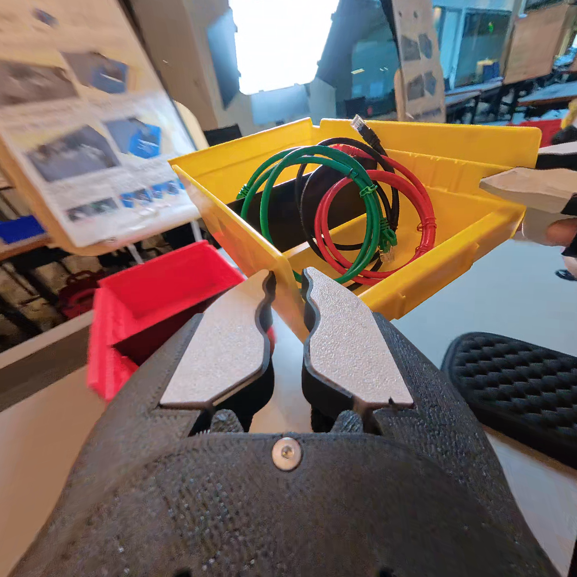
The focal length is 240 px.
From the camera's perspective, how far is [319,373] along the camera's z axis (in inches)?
2.80

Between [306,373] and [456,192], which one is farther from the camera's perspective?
[456,192]

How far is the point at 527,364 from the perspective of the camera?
277mm

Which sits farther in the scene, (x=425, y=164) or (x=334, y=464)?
(x=425, y=164)

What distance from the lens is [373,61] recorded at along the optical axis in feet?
14.879

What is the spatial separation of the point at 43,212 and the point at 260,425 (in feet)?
1.628

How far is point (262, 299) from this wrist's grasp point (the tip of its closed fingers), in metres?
0.046

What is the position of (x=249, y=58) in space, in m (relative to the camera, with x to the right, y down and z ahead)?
(-0.090, -0.534, 0.563)

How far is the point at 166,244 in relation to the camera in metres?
2.799

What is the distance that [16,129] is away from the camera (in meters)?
0.391

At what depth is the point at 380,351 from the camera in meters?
0.078

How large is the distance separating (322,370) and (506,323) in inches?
16.24

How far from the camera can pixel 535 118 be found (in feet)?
6.392

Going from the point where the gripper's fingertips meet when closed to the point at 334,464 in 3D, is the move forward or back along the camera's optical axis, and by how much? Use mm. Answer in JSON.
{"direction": "back", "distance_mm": 96}

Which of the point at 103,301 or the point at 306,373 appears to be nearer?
the point at 306,373

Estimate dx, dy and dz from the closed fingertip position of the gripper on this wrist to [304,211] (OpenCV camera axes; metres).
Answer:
(0.016, -0.067, 0.094)

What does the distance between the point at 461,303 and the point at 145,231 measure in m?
0.591

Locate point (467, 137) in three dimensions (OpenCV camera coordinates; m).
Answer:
(0.147, -0.125, 0.200)

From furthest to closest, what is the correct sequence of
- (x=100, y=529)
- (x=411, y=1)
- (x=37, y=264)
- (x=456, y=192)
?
1. (x=37, y=264)
2. (x=411, y=1)
3. (x=456, y=192)
4. (x=100, y=529)

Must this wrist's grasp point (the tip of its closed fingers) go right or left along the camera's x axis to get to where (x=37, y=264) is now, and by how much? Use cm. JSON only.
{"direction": "left", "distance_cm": 137.8}

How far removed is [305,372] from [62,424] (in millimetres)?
454

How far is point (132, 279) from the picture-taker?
48.1 centimetres

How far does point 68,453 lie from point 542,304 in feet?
2.256

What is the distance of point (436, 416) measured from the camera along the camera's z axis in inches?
2.39

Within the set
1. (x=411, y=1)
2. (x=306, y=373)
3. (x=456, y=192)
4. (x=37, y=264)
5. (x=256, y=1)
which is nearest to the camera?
(x=306, y=373)

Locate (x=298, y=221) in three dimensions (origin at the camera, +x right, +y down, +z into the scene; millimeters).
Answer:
(11, -75, 268)

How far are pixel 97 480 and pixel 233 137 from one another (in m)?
2.618
